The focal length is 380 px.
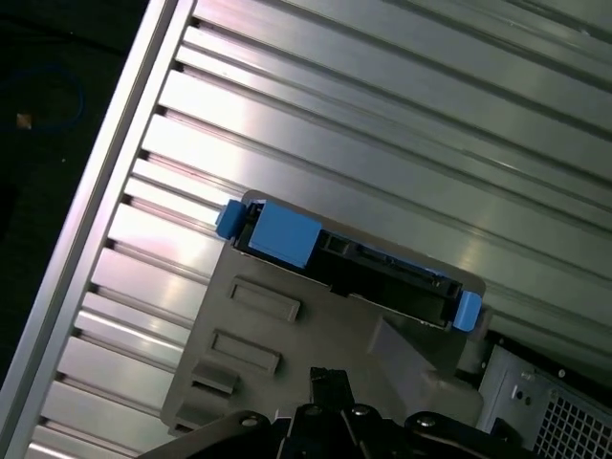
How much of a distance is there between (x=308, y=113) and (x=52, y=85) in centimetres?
114.4

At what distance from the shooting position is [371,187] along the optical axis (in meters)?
0.320

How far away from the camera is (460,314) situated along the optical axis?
15.9cm

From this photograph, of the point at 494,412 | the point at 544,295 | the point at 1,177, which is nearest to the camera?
the point at 494,412

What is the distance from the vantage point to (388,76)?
31.9 centimetres

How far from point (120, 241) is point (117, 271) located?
25mm

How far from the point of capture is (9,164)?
3.626 ft

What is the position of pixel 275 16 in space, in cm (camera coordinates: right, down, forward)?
(-2.6, -18.3, 31.6)

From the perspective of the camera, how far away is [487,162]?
323mm

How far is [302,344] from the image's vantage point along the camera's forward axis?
0.311 metres

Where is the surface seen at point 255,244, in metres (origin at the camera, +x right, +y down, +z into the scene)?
(-0.021, 0.004, 0.158)

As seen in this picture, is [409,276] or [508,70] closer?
[409,276]

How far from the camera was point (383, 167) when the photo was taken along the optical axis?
320mm

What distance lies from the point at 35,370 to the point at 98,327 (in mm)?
63

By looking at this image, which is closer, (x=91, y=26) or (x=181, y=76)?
(x=181, y=76)

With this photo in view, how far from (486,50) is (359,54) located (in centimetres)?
11.0

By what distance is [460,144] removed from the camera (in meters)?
0.322

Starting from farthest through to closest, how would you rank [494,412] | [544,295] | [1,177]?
[1,177] > [544,295] > [494,412]

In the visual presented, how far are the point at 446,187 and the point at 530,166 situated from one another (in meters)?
0.077

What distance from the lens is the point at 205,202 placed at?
0.316 m

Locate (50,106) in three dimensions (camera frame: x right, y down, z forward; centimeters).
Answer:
(-76.0, -37.8, 110.8)

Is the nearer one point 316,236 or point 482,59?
point 316,236

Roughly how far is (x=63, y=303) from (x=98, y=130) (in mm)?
971
